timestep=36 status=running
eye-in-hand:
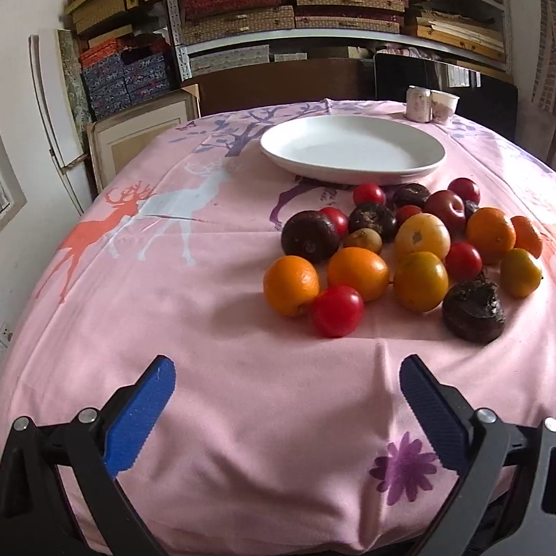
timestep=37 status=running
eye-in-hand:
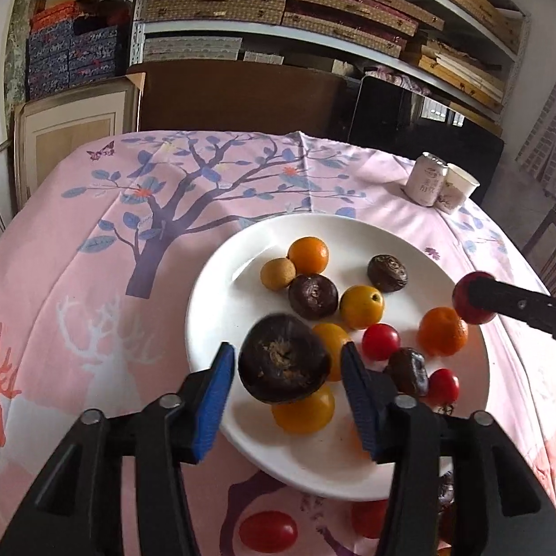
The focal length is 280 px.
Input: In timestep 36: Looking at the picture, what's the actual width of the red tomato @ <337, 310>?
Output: I'd estimate 3.0 centimetres.
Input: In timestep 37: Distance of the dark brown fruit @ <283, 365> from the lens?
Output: Looks like 10.6 centimetres.
